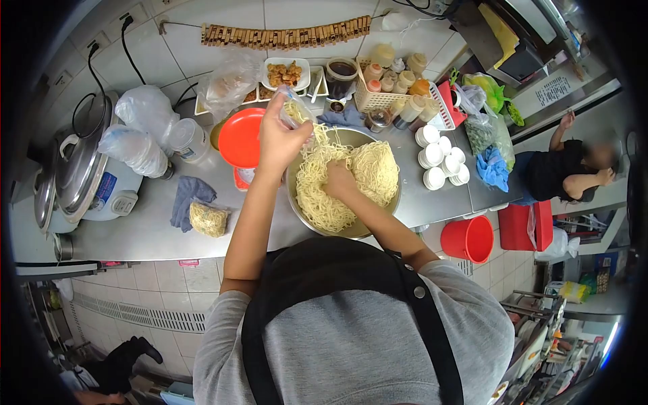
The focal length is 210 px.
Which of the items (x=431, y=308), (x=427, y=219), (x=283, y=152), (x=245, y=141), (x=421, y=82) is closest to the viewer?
(x=431, y=308)

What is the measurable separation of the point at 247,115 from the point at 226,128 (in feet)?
0.207

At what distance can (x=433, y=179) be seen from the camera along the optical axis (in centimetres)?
64.9

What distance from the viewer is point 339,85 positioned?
618 mm

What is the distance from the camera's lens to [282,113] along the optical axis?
29.7 cm

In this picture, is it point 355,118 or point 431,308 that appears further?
point 355,118

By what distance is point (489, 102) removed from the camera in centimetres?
72.9

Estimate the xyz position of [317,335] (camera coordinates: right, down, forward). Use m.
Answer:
(-0.011, 0.134, 0.178)

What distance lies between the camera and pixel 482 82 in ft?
2.332

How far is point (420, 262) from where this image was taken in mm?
340

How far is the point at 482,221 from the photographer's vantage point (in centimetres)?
120.3

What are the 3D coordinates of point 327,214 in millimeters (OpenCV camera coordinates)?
(-2, 29, 543)

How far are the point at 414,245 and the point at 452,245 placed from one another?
1228 millimetres

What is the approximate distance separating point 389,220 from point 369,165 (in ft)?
0.542

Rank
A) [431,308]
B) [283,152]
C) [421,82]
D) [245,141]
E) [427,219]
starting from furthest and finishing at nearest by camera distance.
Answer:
[427,219] > [421,82] > [245,141] > [283,152] > [431,308]

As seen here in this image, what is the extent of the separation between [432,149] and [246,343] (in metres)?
0.723

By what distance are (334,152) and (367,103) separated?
218 mm

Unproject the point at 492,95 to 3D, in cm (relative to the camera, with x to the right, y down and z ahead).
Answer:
(84.4, -55.0, 70.4)

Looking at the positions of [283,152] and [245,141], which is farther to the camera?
[245,141]

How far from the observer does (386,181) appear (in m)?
0.532

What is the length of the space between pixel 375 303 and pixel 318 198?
0.355 m

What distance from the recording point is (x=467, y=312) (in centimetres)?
17.2
